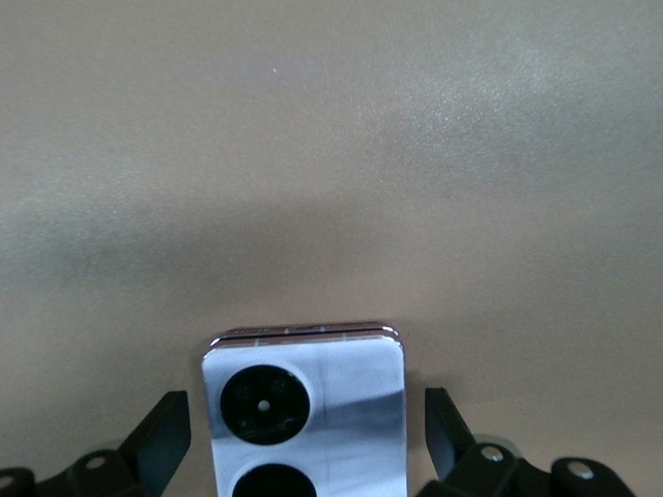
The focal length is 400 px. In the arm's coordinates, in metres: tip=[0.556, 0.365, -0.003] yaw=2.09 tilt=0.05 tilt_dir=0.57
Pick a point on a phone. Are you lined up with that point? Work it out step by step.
Phone: at (303, 409)
Where the gripper would land: (307, 396)
Offset right in the picture ~ 0.000 m
Offset up in the picture ~ 0.007 m (measured in the arm's xy plane; from this camera angle, the point appears below the landing spot)
Picture right, in the arm's axes = (cos(yaw), sin(yaw)) = (cos(2.09), sin(2.09)) = (-0.496, 0.868)
Picture up, in the arm's axes = (-sin(yaw), cos(yaw)) = (-0.868, -0.496)
Move = offset right * picture right + offset up * picture up = 0.000 * (-0.496, 0.868) + 0.007 * (-0.868, -0.496) = (-0.006, -0.003) m
New position = tip + move = (0.556, 0.365) + (-0.006, -0.003) = (0.550, 0.362) m
Distance to move = sqrt((-0.006)**2 + (-0.003)**2) = 0.007 m
Lined up (within 0.02 m)? 0.007 < 0.02, so yes
